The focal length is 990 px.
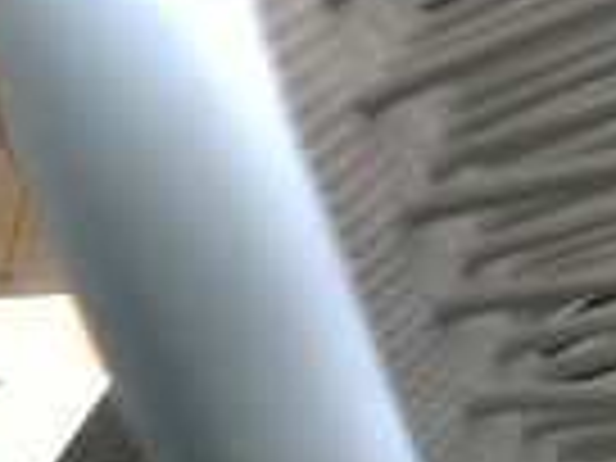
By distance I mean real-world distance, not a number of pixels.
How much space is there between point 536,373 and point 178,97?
0.032 meters

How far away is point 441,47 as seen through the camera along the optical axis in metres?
0.068

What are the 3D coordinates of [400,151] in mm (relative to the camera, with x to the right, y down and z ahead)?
(6, -5, 67)

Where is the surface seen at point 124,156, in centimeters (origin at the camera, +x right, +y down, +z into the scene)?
(-1.1, -0.5, 6.4)

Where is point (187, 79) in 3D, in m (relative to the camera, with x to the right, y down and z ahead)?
(-0.007, -0.009, 0.064)

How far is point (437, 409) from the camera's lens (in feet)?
0.217

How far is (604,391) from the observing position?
7.1cm

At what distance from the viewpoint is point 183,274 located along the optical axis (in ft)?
0.212

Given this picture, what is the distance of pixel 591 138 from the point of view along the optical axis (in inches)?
2.78

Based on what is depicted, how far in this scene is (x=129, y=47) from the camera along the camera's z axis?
0.064 m

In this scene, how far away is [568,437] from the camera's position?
0.234 ft

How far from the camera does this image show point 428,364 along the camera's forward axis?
2.60 inches

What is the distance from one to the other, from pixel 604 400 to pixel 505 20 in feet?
0.093

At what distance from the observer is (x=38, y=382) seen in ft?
1.475
